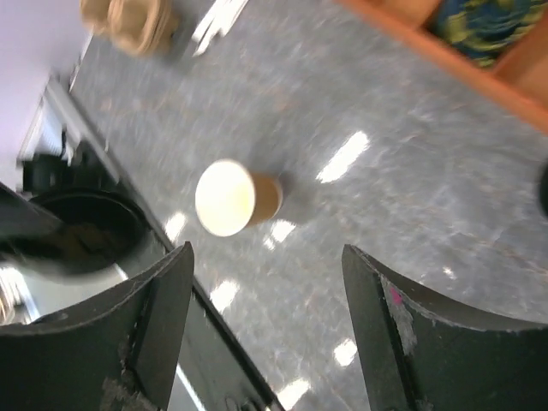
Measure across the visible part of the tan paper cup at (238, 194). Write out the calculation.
True size ≈ 8.6 cm
Endpoints: (221, 235), (249, 171)
Apparent size = sqrt((249 - 221)^2 + (235 - 171)^2) = 70 px
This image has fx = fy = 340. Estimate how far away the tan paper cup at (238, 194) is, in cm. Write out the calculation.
Depth = focal length * true size / apparent size = 340 * 8.6 / 70 = 41.8 cm
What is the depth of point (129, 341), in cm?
8.1
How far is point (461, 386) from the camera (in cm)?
6.1
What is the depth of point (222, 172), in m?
0.41
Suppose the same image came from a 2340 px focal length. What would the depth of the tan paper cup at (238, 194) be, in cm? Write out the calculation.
Depth = focal length * true size / apparent size = 2340 * 8.6 / 70 = 287.5 cm
